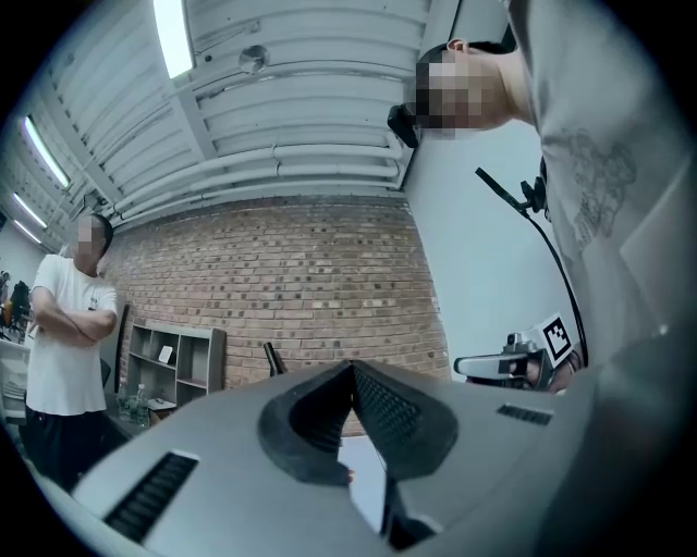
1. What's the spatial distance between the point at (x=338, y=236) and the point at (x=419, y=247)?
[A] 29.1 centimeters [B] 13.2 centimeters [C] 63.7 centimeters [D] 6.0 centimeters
[C]
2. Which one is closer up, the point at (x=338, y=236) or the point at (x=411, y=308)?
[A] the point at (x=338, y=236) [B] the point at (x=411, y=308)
[B]
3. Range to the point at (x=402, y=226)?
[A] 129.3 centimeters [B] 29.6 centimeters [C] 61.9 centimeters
[A]
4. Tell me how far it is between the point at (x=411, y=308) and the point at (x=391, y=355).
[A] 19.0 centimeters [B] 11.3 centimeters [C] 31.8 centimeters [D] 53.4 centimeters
[C]
